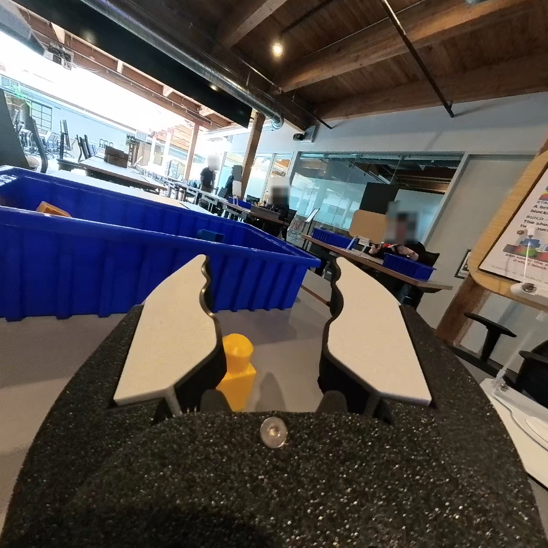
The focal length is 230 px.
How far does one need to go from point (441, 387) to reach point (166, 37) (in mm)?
5190

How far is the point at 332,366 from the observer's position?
0.228 feet

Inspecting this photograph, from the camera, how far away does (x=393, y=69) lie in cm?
352.1

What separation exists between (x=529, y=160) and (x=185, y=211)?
4079mm

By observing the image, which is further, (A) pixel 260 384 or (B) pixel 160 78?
(B) pixel 160 78

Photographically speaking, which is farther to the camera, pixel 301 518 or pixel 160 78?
pixel 160 78

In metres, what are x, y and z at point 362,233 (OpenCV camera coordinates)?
(0.755, -0.344, 1.972)

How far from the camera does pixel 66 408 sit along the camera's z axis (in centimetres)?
5.6

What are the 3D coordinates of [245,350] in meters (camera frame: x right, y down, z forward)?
(-0.021, 0.058, 0.174)

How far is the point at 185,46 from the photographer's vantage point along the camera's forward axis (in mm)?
3649

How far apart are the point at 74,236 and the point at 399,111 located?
16.952 feet

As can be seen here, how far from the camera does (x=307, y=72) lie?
150.53 inches

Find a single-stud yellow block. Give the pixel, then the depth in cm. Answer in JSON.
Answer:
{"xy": [237, 372], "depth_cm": 17.3}

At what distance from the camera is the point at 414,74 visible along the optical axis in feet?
11.482

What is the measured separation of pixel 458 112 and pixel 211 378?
4726mm

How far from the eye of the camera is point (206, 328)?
7.8 cm

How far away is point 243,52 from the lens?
4176 mm

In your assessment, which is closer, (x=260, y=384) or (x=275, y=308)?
(x=260, y=384)
